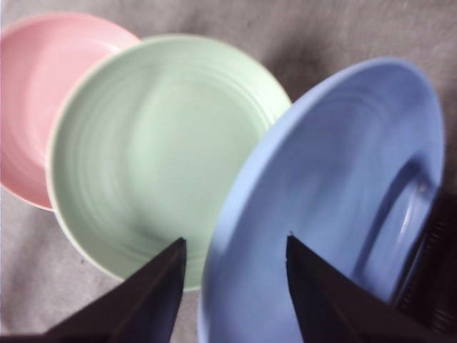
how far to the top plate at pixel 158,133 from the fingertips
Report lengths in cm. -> Approximately 16.2cm
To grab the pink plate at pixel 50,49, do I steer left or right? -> Left
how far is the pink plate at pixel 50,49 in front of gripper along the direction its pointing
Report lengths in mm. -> Approximately 240mm
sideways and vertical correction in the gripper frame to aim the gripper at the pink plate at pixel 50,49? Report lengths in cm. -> 18.4cm left; 6.8cm up
